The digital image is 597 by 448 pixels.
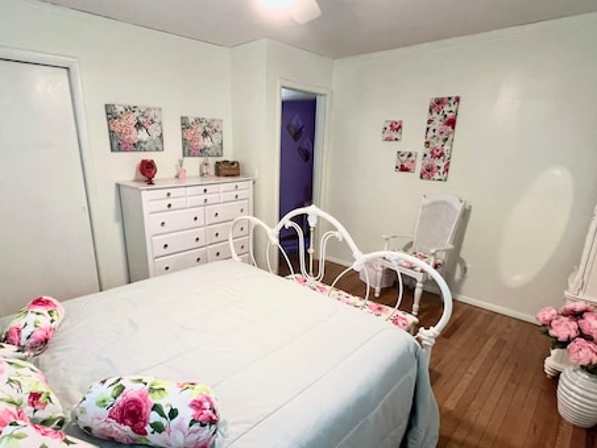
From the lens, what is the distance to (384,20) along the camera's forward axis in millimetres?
2597

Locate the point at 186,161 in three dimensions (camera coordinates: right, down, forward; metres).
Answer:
(-1.11, -0.61, 3.21)

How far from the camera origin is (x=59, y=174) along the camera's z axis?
2.47 meters

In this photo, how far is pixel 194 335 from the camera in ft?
4.50

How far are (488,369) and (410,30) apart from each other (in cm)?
265

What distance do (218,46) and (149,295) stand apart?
104 inches

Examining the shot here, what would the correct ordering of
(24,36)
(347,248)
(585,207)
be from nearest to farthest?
(24,36) < (585,207) < (347,248)

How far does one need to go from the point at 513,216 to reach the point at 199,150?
2917 mm

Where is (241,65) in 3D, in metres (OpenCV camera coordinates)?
(-0.57, -1.55, 3.30)

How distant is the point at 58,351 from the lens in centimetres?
122

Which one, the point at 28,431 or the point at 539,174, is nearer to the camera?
the point at 28,431

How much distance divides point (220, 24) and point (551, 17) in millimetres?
2443

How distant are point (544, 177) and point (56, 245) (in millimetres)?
3947

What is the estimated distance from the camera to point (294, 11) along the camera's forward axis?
1806 mm

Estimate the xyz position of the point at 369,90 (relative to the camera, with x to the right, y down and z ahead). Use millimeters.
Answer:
(728, -1396, 3615)

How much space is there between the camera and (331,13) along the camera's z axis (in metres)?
2.46

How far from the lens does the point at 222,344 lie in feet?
4.32

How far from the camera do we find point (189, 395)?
0.86m

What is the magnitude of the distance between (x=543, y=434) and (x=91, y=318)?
2394 mm

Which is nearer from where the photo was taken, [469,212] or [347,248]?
[469,212]

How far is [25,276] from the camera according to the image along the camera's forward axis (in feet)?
7.86

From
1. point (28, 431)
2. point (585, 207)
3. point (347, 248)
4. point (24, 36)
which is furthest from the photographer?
point (347, 248)
